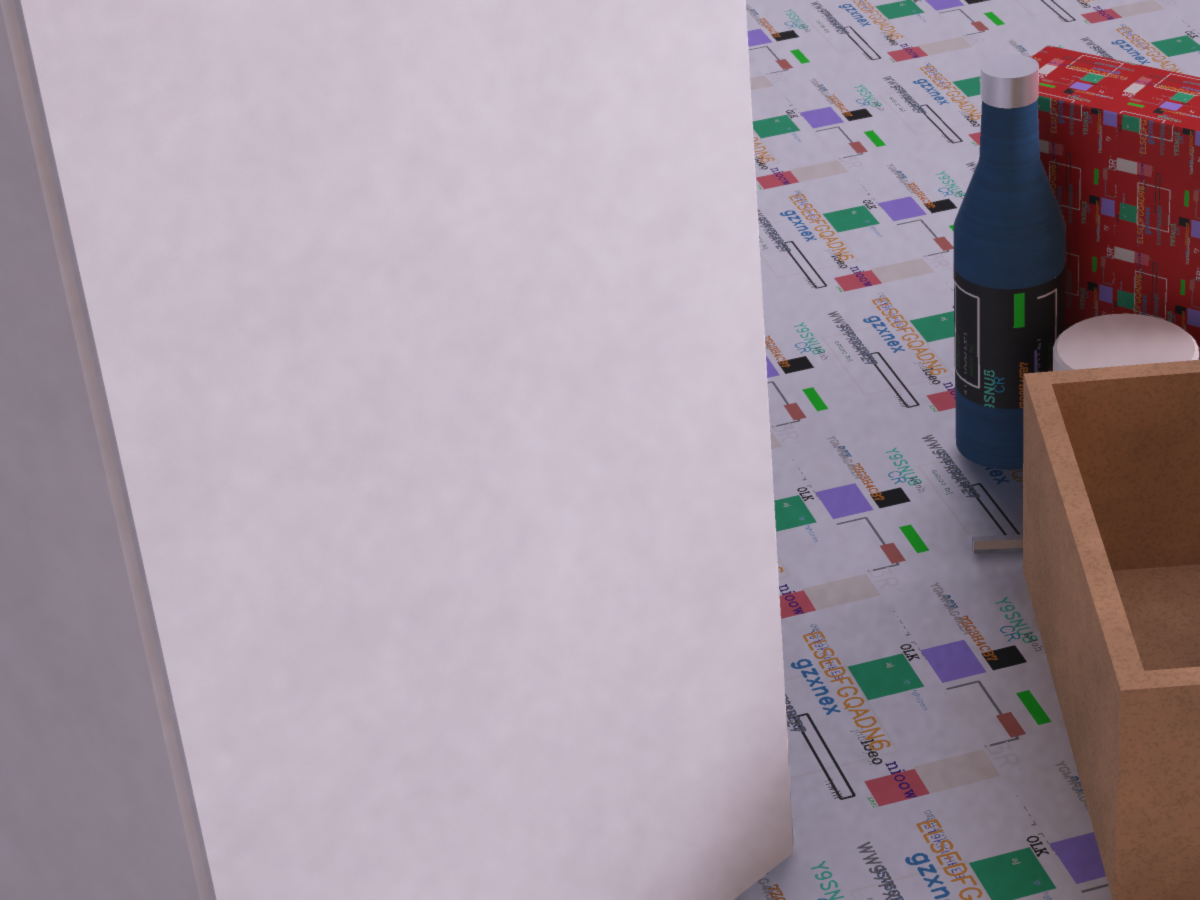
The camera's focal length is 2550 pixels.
From this vantage point, how far off is the bottle at x=1005, y=269? That's 136.0cm.
From the camera, how far is point x=830, y=264? About 164.8cm.
Give me the direct distance from the bottle at x=1005, y=269 to point x=959, y=387. Estimated: 8.9cm.
